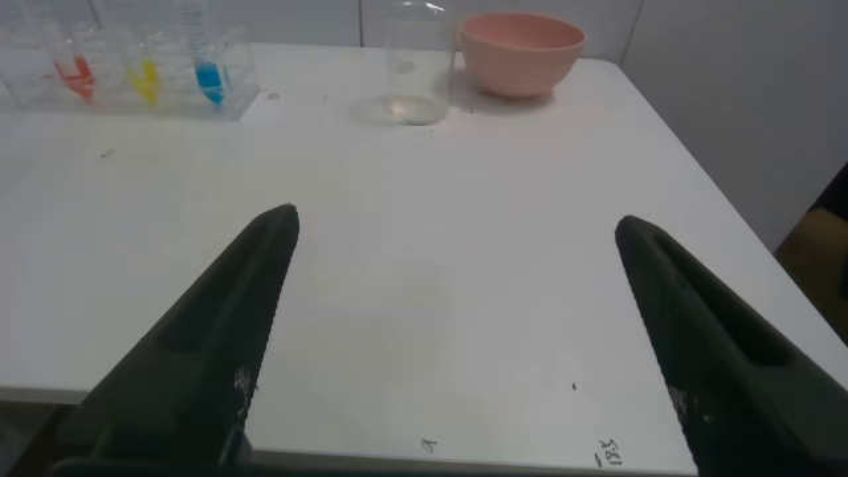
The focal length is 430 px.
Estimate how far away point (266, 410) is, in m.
0.22
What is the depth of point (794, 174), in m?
0.72
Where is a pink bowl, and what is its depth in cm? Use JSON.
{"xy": [549, 39], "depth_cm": 55.0}
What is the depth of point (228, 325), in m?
0.08
